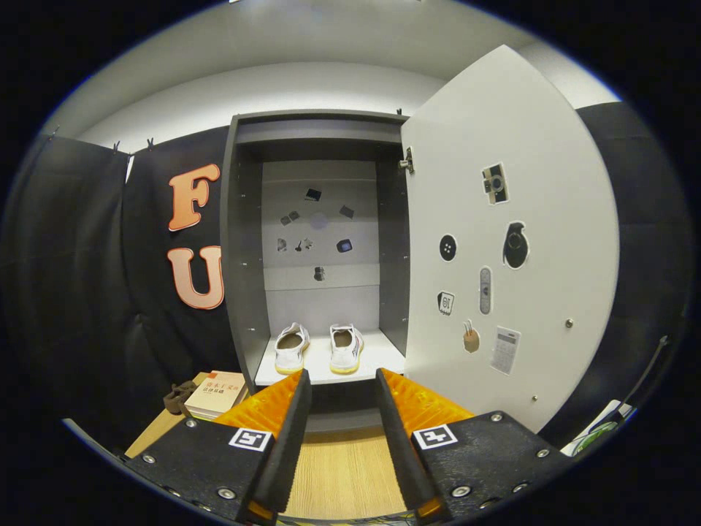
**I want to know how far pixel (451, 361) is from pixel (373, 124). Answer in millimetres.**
539 millimeters.

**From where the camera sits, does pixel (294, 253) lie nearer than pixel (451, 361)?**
No.

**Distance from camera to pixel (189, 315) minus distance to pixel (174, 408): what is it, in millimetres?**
352 millimeters.

